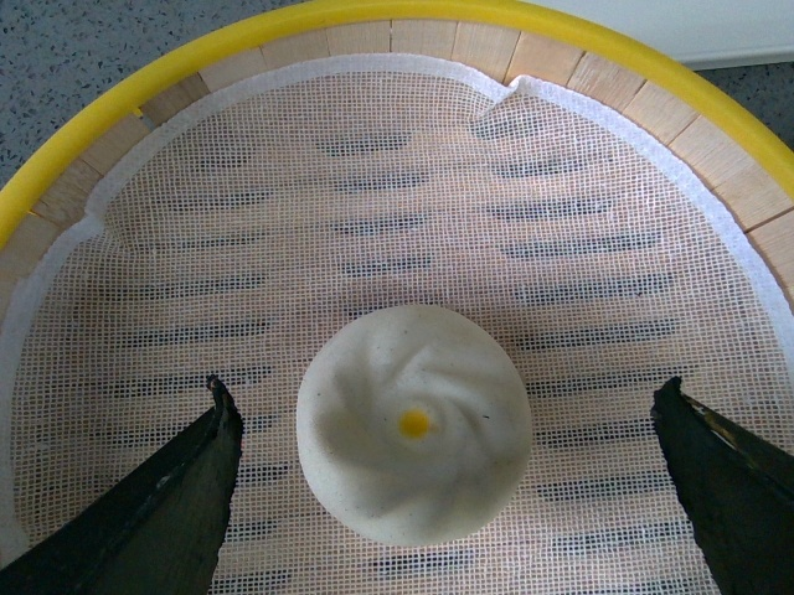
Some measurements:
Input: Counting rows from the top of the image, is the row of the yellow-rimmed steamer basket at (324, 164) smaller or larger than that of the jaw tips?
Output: The row number is smaller for the yellow-rimmed steamer basket at (324, 164).
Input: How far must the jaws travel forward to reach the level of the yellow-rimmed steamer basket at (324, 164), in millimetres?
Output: 73 mm in the pointing direction.
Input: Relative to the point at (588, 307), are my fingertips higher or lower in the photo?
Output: The fingertips are lower in the photo.
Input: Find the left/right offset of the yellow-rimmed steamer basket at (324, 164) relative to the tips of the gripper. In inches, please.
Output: It's 1.2 in left.
